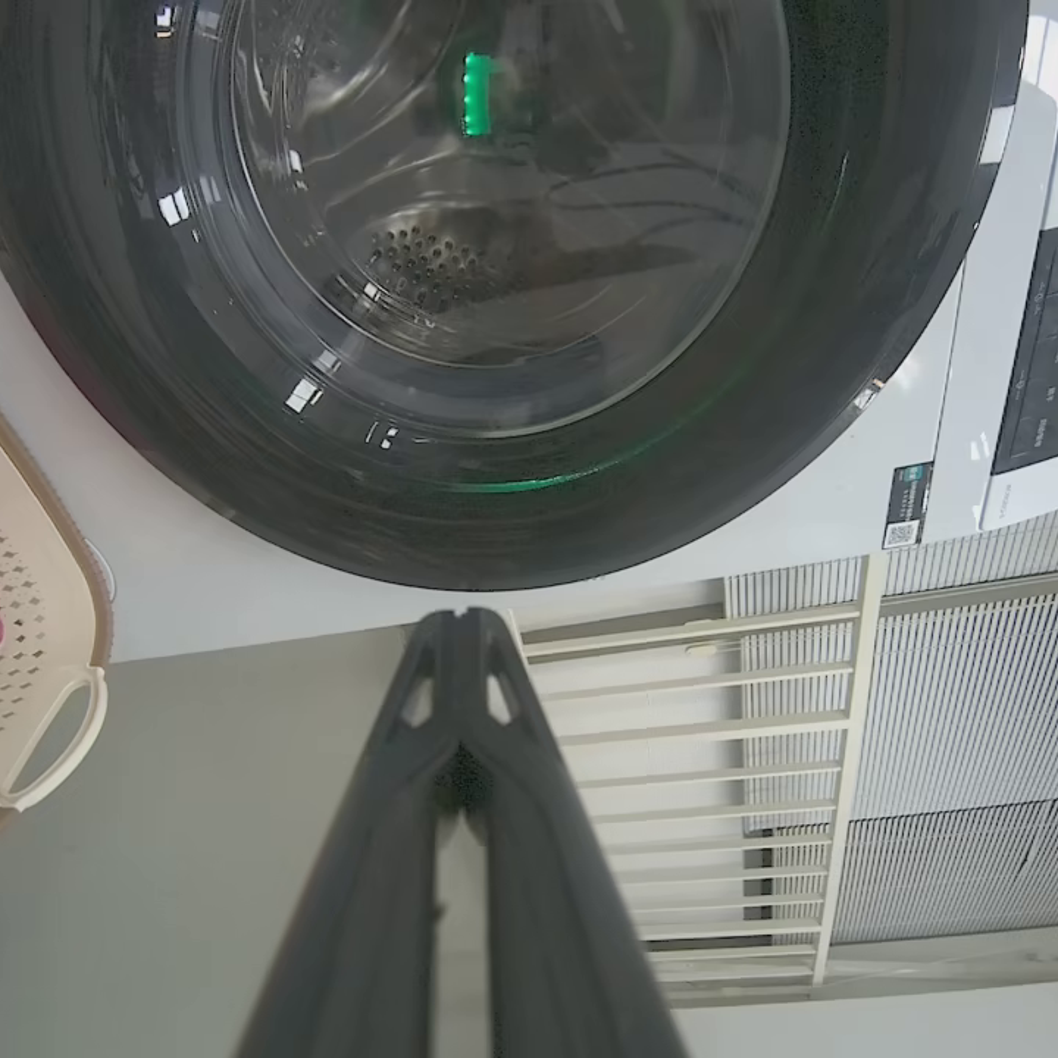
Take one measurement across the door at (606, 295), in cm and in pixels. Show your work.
Physical size ≈ 46.4 cm
Edge pixels: (15, 295), (944, 295)
Size in pixels = 944 − 15 = 929 px
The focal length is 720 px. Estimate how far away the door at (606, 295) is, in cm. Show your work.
Depth = focal length × physical size / size in pixels = 720 × 46.4 / 929 = 36.0 cm
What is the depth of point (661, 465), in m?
0.41
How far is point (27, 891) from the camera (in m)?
0.56
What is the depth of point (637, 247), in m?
0.39
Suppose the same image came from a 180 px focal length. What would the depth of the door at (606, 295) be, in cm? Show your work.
Depth = focal length × physical size / size in pixels = 180 × 46.4 / 929 = 9.0 cm
